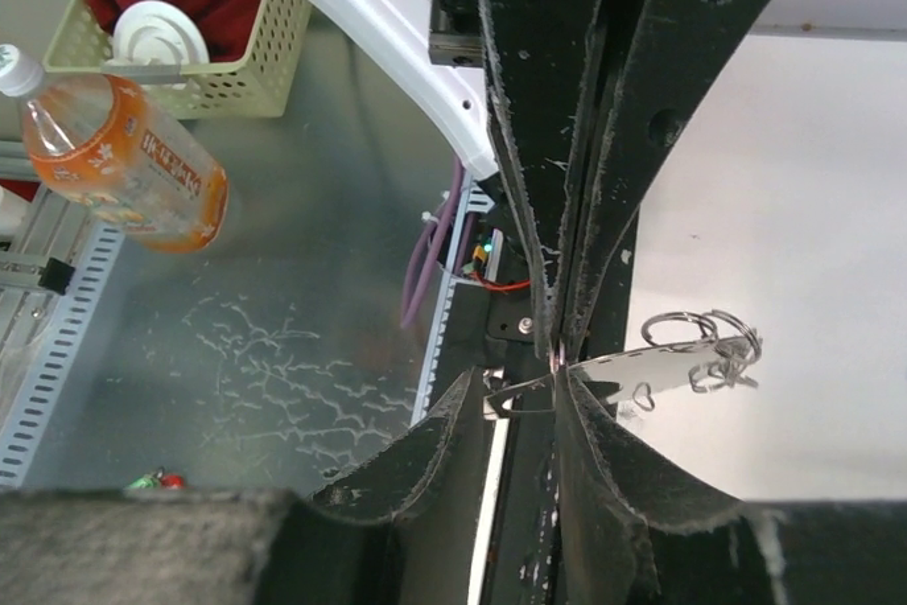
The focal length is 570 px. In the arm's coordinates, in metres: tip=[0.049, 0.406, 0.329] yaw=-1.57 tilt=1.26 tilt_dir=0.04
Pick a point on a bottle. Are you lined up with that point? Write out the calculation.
Bottle: pixel (120, 159)
Where the gripper would land, going straight down: (566, 483)
Gap right in the image ~ -0.323 m
Gap up in the image ~ 0.225 m
Image right, in the arm's axes = (cos(yaw), sin(yaw)) = (cos(-1.57), sin(-1.57)) = (0.001, -1.000)
Image up, in the arm's axes = (-sin(yaw), cos(yaw)) = (1.000, 0.001)
Move = gap right * image right + gap up * image up = -0.323 * (0.001, -1.000) + 0.225 * (1.000, 0.001) = (0.225, 0.323) m
Goal = tip + move = (0.049, 0.406) + (0.225, 0.323) = (0.274, 0.729) m
Length of the move = sqrt(0.225**2 + 0.323**2) = 0.394 m
Lined up (within 0.02 m)? 0.394 >= 0.02, so no
